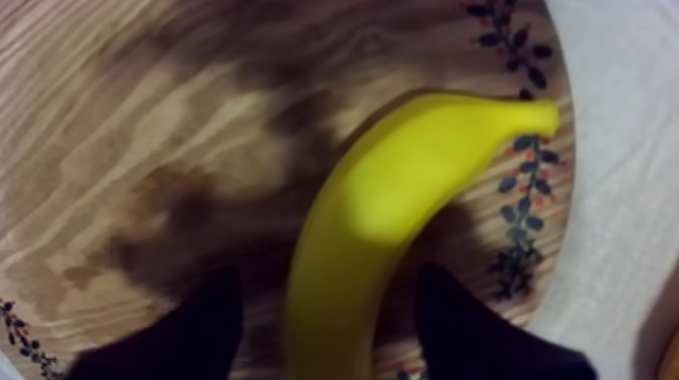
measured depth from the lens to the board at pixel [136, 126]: 0.143 metres
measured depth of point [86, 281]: 0.153 metres
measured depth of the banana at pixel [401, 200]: 0.114 metres
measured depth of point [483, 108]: 0.118 metres
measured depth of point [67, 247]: 0.151 metres
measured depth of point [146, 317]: 0.155 metres
